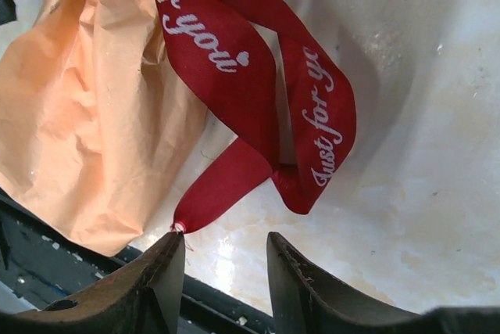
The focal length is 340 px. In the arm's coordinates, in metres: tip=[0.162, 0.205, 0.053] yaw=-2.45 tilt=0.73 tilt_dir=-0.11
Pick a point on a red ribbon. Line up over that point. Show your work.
Red ribbon: at (219, 52)
Where the gripper would land: (266, 204)
Offset right in the image ≈ 0.011 m, after correcting for the viewing angle (in raw pixels, the point is left of the landing spot)
Offset up in the image ≈ 0.075 m
Image right, in the arm's axes = (cos(yaw), sin(yaw)) = (cos(-2.45), sin(-2.45)) = (-0.770, -0.638)
Image up, in the arm's axes = (-sin(yaw), cos(yaw)) = (0.638, -0.770)
Move = offset right × image right + offset up × image up = 0.011 × (-0.770, -0.638) + 0.075 × (0.638, -0.770) = (0.039, -0.065) m
Goal = tip + move = (0.162, 0.205) + (0.039, -0.065) = (0.201, 0.140) m
Distance to move = √(0.039² + (-0.065)²) = 0.076 m
Lined up to begin with (within 0.02 m)? 0.076 ≥ 0.02, so no
